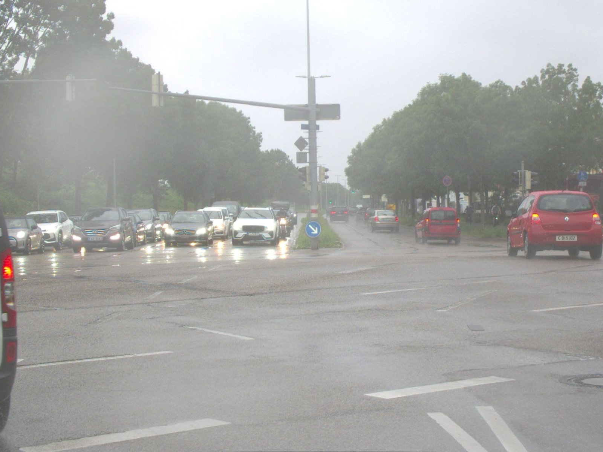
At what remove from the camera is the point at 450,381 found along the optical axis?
10691 millimetres

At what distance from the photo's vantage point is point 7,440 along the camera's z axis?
7292 mm

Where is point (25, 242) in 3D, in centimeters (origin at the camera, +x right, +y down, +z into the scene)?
(-155, 9, 726)

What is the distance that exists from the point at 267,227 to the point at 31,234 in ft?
157

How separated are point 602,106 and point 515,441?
6944 centimetres

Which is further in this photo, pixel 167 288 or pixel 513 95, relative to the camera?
pixel 513 95

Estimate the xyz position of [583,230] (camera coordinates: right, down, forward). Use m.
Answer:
(5.82, 0.09, 26.58)

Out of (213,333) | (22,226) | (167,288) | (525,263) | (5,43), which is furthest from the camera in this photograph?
(5,43)

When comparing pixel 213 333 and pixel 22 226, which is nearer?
pixel 22 226

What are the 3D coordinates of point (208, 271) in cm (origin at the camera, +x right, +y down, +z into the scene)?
(-165, 80, 2298)

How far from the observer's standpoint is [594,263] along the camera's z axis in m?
24.5

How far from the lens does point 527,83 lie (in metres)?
76.7

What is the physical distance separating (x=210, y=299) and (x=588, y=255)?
11.2 m

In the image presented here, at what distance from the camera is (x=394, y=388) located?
34.0 ft

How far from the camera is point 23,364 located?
7.33 meters

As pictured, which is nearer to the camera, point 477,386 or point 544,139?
point 477,386

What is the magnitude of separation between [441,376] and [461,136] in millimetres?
59564

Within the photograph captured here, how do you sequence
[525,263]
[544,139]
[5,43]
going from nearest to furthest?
[525,263] → [5,43] → [544,139]

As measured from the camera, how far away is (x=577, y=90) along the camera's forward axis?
75781 mm

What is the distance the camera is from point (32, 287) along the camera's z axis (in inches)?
294

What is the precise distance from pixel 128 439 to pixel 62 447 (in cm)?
58

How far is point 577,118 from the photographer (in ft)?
241

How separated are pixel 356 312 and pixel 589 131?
5894cm
